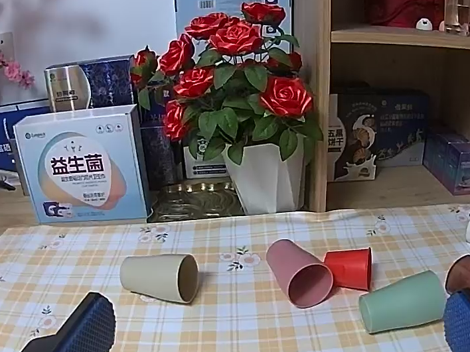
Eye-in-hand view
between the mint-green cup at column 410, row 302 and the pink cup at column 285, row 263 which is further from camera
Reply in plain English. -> Looking at the mint-green cup at column 410, row 302 and the pink cup at column 285, row 263, the one further back is the pink cup.
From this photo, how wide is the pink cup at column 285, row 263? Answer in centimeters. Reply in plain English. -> To fit around the pink cup at column 285, row 263, the fingers should spread 6.5 centimetres.
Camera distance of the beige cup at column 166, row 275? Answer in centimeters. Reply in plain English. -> From the lens, the beige cup at column 166, row 275 is about 54.0 centimetres away.
